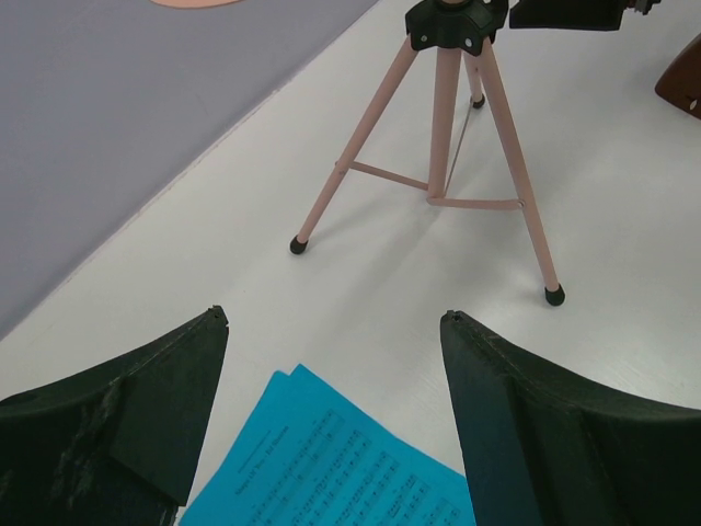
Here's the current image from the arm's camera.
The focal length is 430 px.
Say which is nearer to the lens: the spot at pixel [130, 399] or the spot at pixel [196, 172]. The spot at pixel [130, 399] is closest.
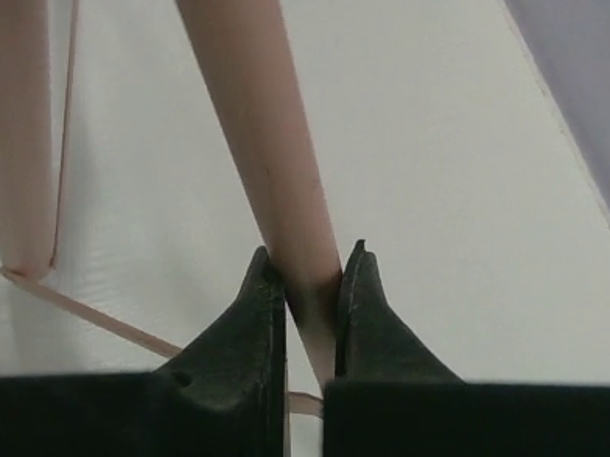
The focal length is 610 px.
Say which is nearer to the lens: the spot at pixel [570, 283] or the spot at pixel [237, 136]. The spot at pixel [237, 136] is closest.
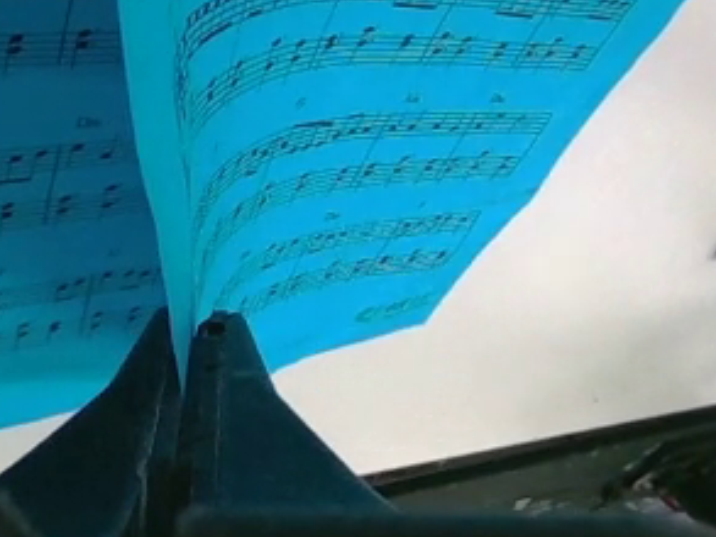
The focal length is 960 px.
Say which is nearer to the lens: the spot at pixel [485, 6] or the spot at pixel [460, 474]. The spot at pixel [485, 6] is closest.
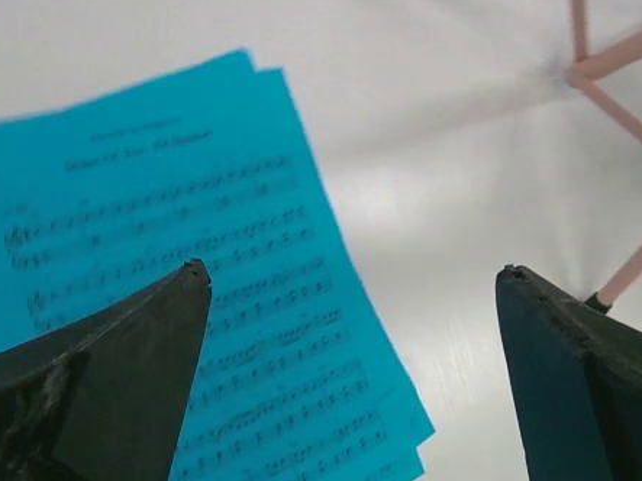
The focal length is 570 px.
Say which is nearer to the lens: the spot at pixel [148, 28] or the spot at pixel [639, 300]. The spot at pixel [148, 28] is closest.
